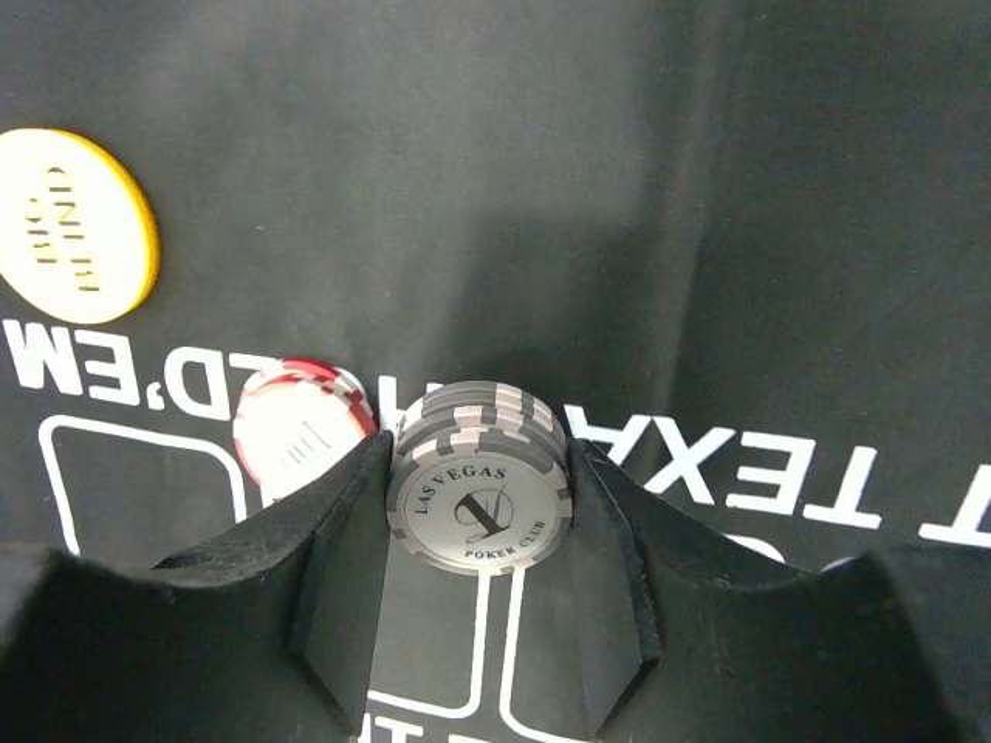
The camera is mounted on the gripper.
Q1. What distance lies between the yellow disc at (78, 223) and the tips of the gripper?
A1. Around 0.119 m, I'd say.

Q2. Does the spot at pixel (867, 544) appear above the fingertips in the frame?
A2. No.

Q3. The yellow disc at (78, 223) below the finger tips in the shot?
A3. No.

